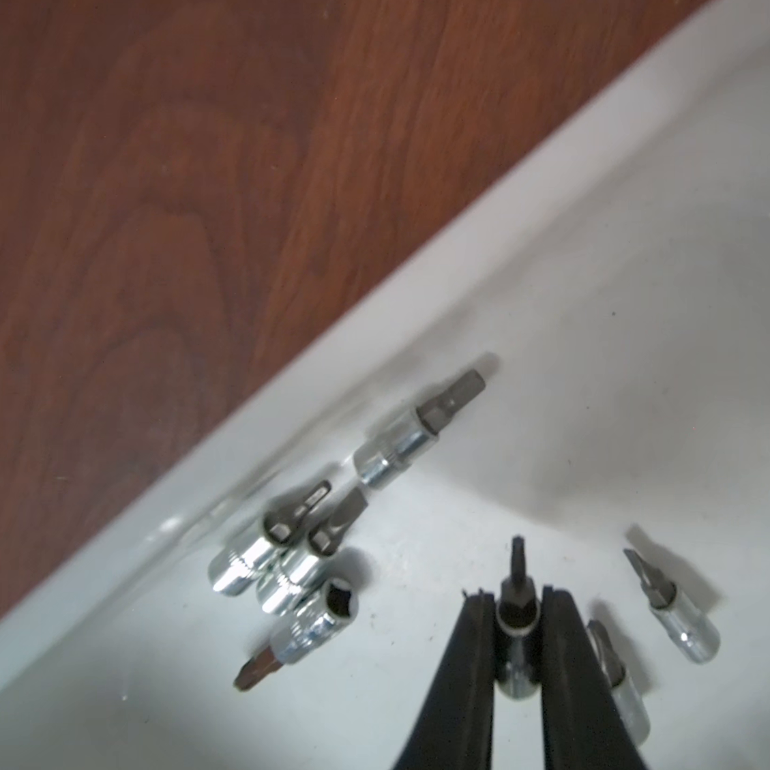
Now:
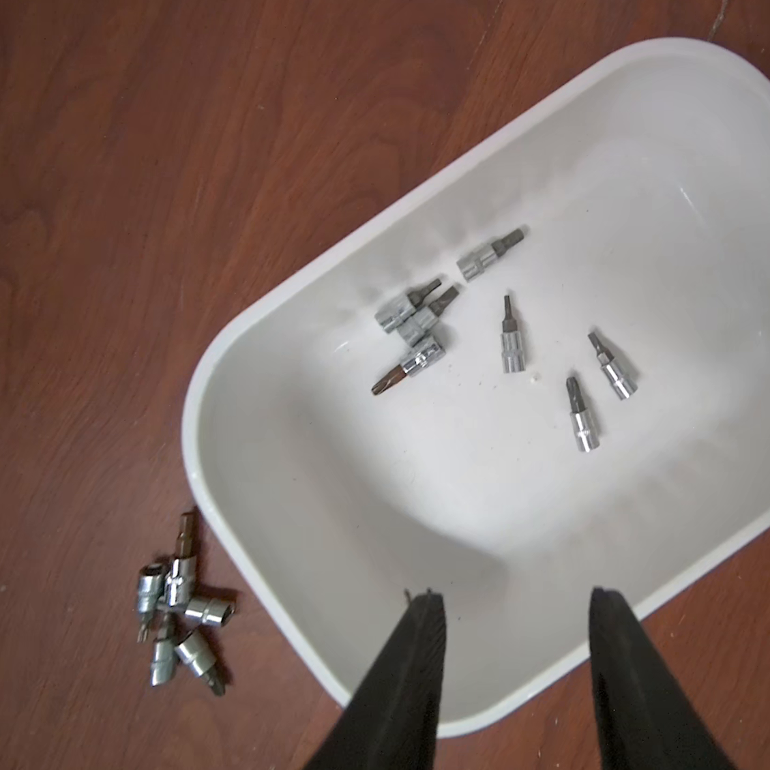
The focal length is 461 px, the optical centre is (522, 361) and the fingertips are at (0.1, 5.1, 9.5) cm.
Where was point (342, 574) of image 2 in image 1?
out of view
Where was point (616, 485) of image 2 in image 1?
[673, 757]
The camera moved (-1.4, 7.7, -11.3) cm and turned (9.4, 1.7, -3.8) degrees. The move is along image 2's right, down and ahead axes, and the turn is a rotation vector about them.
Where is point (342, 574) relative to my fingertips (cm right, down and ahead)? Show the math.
In image 1: out of view, so can't triangulate
Estimated depth: about 19.5 cm
Right of the camera: about -7.6 cm
Down from the camera: about 8.4 cm
From the fingertips = (right, down, depth) - fingertips = (-7.6, 8.4, 19.5) - (0.1, 5.1, 9.5) = (-7.7, 3.3, 10.0) cm
Would closing now pinch that exact spot? no
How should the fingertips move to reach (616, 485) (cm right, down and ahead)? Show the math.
In image 1: (673, 757)
Lens distortion: small
With the camera's turn undone = (673, 757) rotated by (-9.4, -1.7, 3.8) degrees = (650, 918)
Parallax in y = 918 - 485 = 433 px
Pixels from centre = 918 - 361 = 557 px
Depth = (focal length * move down - pixels from centre * move ahead) / parallax = (461 * 7.7 - 557 * (-11.3)) / 433 = (3549.7 - (-6294.1)) / 433 = 9843.8 / 433 = 22.7 cm
Right of the camera: about 4.7 cm
Down from the camera: about 5.7 cm
From the fingertips = (right, down, depth) - fingertips = (4.7, 5.7, 22.7) - (0.1, 5.1, 9.5) = (4.6, 0.6, 13.2) cm
Would closing now pinch that exact spot? no
